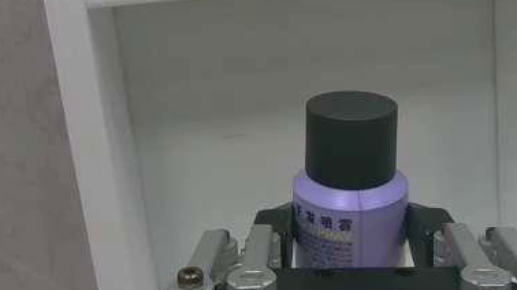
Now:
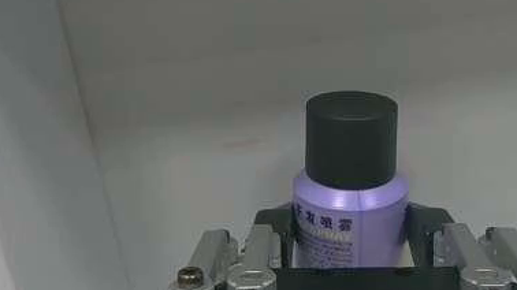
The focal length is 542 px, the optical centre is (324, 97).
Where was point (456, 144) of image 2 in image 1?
hidden
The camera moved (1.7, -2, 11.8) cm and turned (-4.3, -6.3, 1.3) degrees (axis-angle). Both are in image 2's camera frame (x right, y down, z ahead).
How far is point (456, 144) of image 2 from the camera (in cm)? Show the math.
In image 1: hidden, so can't triangulate
Depth by eye ≈ 25.3 cm
